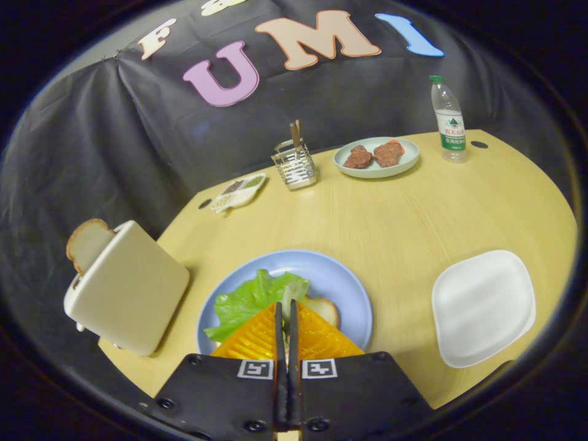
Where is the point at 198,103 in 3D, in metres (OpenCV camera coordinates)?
(-0.417, -0.598, 0.667)

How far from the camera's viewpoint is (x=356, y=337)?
15.5 cm

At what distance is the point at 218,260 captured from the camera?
373 millimetres

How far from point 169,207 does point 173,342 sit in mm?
804

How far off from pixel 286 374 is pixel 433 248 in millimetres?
247

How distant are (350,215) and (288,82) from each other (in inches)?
25.65

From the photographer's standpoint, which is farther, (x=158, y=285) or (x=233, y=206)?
(x=233, y=206)

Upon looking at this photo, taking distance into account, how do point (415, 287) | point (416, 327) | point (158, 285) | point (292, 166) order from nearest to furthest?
point (416, 327), point (415, 287), point (158, 285), point (292, 166)

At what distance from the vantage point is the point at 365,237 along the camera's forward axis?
28.1cm

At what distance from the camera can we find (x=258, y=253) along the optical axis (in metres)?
0.346

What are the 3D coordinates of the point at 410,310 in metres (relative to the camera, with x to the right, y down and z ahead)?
(0.125, 0.109, 0.168)

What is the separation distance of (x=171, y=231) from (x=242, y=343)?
0.632 metres

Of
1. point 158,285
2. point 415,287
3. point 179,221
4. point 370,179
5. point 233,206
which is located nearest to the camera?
point 415,287

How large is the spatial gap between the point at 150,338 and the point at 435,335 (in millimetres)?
393

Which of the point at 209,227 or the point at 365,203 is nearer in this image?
the point at 365,203

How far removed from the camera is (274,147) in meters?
0.793

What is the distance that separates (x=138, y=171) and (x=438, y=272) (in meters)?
1.080

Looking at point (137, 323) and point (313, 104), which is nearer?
point (137, 323)

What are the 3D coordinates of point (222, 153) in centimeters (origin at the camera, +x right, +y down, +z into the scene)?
(-32.0, -35.1, 82.3)

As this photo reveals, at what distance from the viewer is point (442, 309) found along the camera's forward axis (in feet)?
0.463

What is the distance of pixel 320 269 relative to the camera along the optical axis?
233mm

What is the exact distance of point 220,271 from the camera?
1.127ft

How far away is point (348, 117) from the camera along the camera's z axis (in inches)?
25.59
